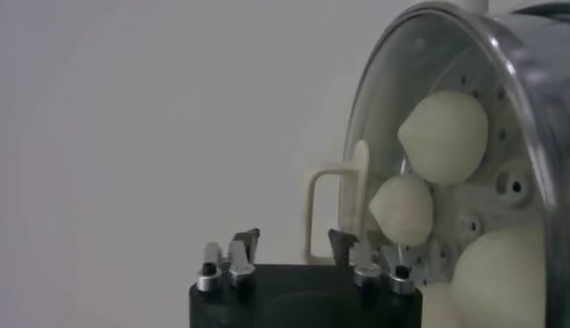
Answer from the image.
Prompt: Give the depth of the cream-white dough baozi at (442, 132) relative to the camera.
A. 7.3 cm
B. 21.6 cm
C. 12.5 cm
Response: B

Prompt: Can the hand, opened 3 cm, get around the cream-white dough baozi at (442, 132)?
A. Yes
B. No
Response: B

